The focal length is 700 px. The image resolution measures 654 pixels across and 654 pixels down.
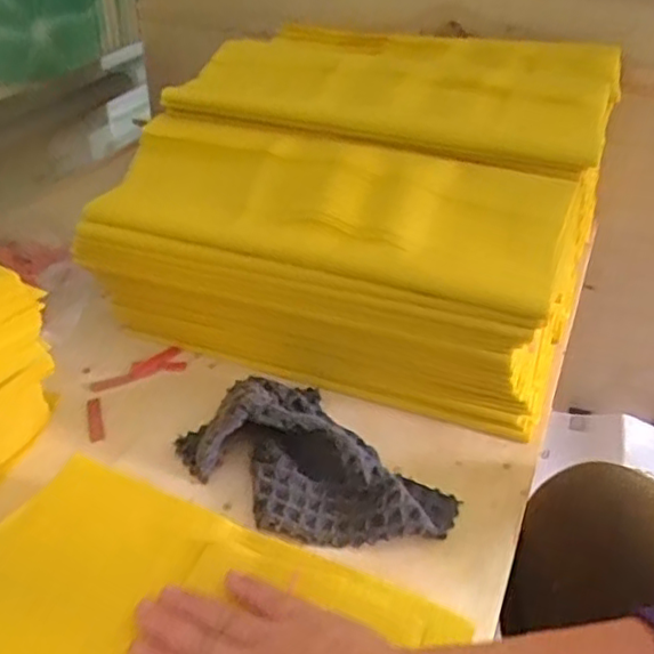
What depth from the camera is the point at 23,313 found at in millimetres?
477

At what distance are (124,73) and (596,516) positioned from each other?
34.31 inches

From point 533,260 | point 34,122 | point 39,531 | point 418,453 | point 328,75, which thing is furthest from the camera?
point 34,122

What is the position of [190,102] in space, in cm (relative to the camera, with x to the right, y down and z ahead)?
(-12.0, -19.8, 61.3)

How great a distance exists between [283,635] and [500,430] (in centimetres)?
25.4

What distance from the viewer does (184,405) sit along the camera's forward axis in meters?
0.561

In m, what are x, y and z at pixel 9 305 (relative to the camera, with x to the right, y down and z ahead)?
(-0.206, -0.014, 0.462)

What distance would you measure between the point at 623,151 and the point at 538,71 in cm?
19.1

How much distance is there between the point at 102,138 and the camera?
1.074 metres

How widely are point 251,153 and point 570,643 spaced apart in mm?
405

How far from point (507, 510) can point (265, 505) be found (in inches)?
6.55

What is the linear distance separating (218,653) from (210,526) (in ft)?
0.283

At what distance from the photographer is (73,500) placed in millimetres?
433

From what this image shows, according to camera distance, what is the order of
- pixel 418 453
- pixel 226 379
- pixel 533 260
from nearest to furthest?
pixel 533 260 < pixel 418 453 < pixel 226 379

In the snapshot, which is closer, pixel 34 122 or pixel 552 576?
pixel 552 576

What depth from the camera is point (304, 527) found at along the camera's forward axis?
46.8 centimetres

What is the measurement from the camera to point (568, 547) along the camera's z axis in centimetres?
45.2

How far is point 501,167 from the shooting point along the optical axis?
529 mm

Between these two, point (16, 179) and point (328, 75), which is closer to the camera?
point (328, 75)

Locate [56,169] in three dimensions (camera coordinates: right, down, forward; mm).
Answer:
(-365, -213, 949)

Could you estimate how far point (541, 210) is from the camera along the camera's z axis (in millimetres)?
495

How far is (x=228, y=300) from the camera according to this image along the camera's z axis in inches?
21.43
